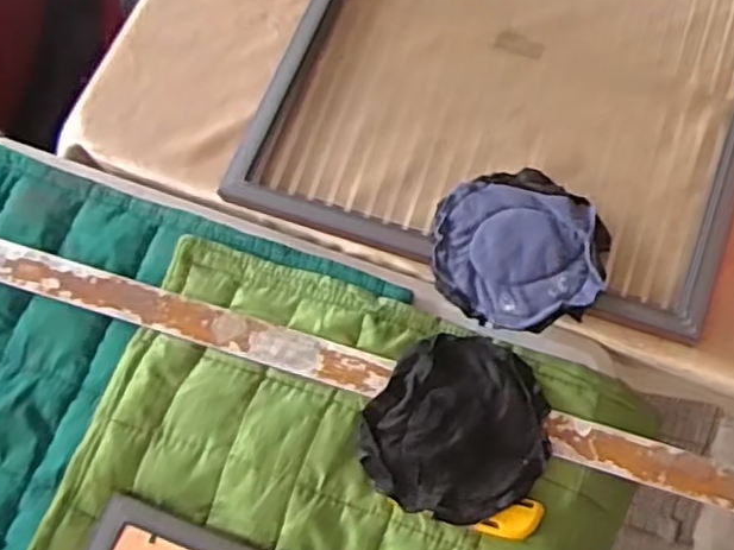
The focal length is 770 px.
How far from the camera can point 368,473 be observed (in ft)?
2.136

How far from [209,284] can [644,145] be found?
0.434 m

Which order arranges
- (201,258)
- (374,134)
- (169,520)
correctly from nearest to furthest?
(169,520)
(201,258)
(374,134)

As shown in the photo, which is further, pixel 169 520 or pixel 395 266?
pixel 395 266

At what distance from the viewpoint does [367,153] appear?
820 mm

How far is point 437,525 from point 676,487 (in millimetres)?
208

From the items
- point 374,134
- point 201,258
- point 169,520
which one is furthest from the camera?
point 374,134

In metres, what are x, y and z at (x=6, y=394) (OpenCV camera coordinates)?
(-0.317, 0.111, 0.750)

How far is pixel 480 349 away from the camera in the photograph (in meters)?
0.669

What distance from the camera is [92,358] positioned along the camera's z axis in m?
0.751

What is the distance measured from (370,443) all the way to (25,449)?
1.023 ft

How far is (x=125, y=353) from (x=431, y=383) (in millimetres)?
278

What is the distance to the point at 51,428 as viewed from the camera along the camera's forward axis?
2.420ft

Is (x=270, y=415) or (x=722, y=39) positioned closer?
(x=270, y=415)

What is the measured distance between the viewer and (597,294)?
0.646 meters

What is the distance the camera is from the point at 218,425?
27.41 inches

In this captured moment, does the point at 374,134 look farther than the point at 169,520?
Yes

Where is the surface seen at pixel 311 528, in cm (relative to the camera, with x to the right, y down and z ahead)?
(-4.5, 21.7, 66.1)

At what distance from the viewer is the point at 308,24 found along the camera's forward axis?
2.683 feet

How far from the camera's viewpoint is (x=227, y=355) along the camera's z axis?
71.8 cm

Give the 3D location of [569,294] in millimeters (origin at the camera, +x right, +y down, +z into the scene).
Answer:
(176, 17, 648)

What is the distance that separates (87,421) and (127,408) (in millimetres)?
50

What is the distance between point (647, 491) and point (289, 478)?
892 mm
